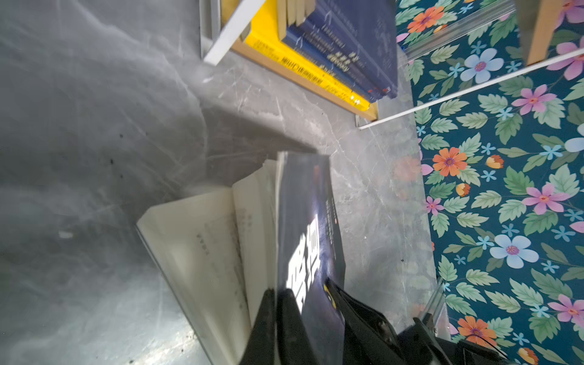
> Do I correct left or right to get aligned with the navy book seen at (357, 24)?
right
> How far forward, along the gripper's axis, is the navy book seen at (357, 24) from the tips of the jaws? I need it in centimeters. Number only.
17.7
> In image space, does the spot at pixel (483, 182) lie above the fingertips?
yes
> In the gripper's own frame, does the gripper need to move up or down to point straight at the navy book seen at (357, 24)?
up
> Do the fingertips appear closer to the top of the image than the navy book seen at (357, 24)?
no
